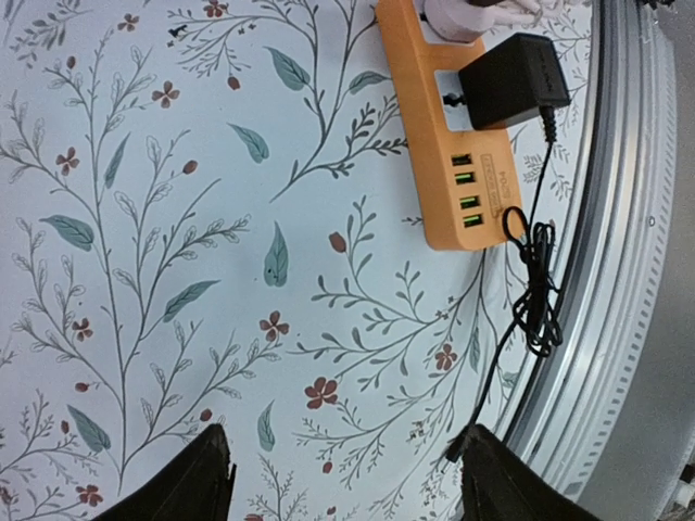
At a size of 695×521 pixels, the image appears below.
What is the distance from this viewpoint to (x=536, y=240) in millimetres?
185

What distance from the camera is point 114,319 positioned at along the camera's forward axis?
161 mm

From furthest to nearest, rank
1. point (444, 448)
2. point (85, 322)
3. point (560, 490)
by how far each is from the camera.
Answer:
1. point (560, 490)
2. point (444, 448)
3. point (85, 322)

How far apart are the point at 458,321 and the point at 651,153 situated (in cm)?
27.9

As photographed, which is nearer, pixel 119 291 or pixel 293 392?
pixel 119 291

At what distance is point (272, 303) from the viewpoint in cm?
18.3

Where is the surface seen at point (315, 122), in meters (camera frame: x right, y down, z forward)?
(-0.015, -0.069, 0.185)

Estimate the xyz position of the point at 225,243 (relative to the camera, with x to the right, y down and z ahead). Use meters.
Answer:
(-0.058, -0.006, 0.176)

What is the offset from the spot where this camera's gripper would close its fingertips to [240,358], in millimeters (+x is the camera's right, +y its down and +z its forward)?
(-53, 0, 87)

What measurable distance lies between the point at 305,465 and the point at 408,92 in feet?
0.707

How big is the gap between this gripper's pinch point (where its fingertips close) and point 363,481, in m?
0.141

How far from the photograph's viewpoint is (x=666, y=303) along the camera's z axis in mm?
288

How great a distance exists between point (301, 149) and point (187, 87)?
2.72 inches

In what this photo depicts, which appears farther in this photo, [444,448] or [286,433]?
[444,448]

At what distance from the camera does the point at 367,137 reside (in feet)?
0.633

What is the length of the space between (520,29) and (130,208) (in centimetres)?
28.5

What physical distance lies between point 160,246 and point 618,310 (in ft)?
1.134

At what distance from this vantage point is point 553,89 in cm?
13.2

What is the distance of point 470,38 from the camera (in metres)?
0.166

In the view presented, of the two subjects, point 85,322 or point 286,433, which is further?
point 286,433

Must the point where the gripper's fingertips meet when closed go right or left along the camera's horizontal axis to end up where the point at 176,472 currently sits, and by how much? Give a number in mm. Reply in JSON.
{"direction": "left", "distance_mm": 37}

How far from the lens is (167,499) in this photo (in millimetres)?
56

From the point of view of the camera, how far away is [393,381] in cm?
20.3

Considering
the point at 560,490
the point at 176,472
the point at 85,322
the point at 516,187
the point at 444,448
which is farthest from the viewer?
the point at 560,490

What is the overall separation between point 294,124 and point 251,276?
0.081m

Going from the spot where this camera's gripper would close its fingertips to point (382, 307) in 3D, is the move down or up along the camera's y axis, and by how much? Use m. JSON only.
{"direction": "up", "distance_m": 0.024}

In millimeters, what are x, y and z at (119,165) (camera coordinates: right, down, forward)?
(-112, -45, 159)
